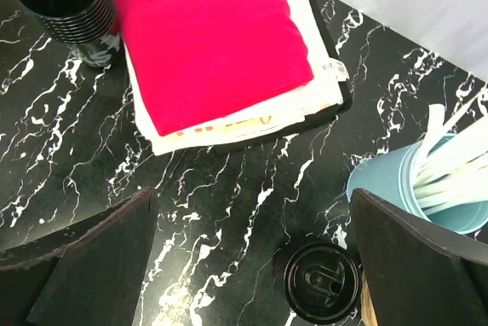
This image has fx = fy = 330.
If the camera had to face away from the lid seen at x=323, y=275, which way would it rotate, right or left?
1: right
2: left

2

Sweeping upward from the bottom border of the picture, would the teal cup be reached after the lid?
1: yes
2: no

1

If you kept only the pixel columns with index above width / 2, would the lid still be visible?
1: yes
2: no

1

Does hugging the right side of the frame give more or less clearance from the teal cup than hugging the left side?
1: less
2: more

1

To slide the teal cup away from the centre of the photo, which side of it should you push on, left or right?
1: right
2: left

2

